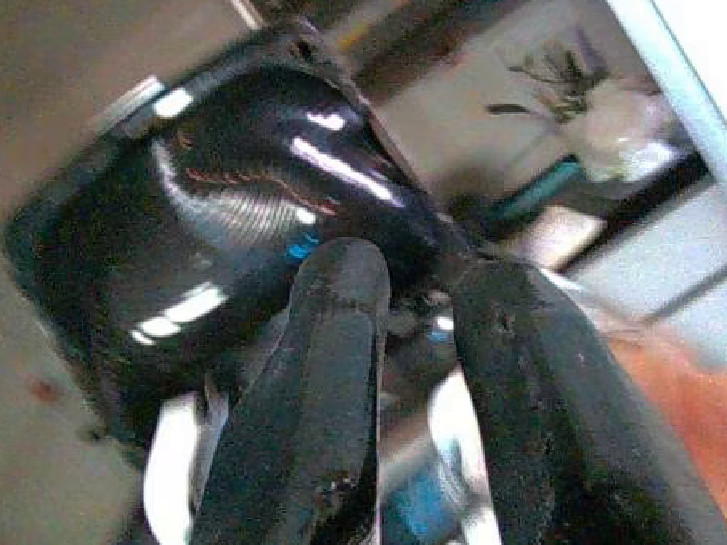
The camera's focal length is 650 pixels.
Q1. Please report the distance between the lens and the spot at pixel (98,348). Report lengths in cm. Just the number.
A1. 87.3

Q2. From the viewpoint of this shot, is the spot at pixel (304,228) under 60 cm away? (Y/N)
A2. N

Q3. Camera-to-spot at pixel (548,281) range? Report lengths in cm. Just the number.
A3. 8.6

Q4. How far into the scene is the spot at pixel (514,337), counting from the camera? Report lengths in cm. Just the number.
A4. 7.4

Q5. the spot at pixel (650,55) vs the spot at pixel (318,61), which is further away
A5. spot at pixel (318,61)

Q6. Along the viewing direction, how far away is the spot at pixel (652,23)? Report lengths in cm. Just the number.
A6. 30.0

